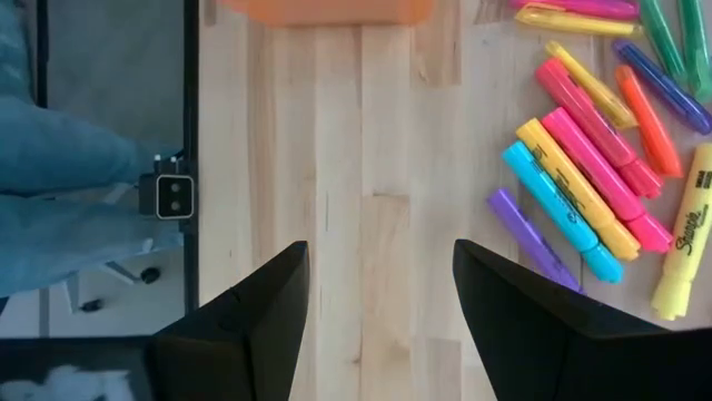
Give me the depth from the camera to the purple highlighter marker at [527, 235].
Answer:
271 mm
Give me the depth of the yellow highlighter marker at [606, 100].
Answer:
258 mm
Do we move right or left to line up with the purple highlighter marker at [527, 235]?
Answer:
Right
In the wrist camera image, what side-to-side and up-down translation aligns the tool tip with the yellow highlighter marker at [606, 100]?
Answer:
Right by 172 mm, up by 30 mm
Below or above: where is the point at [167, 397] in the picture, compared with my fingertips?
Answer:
Below
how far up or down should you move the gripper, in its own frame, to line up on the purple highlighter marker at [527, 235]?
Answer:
Down by 66 mm
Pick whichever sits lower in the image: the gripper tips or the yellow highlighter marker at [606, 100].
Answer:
The gripper tips
